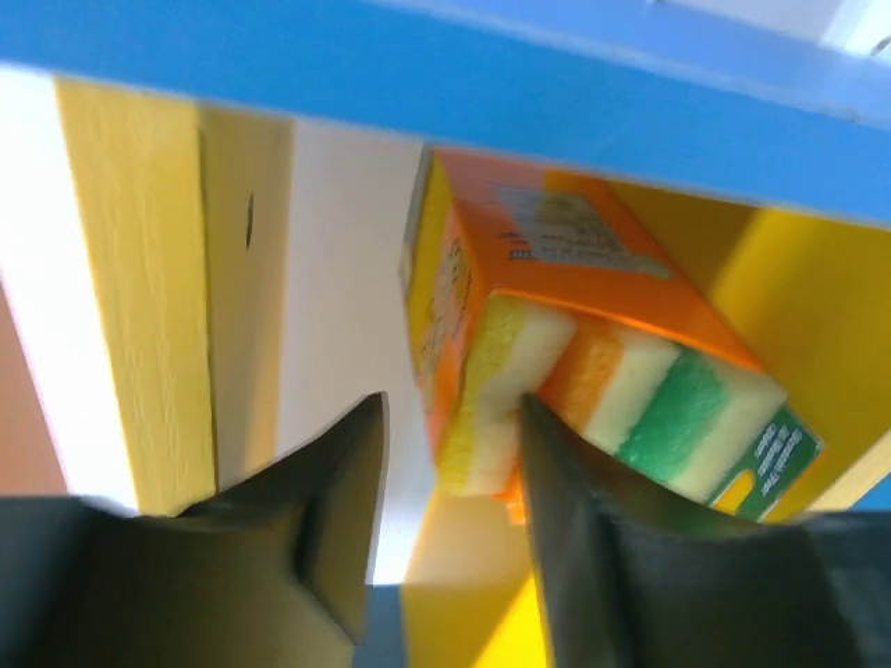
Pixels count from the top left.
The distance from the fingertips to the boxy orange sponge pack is 1.6 in.
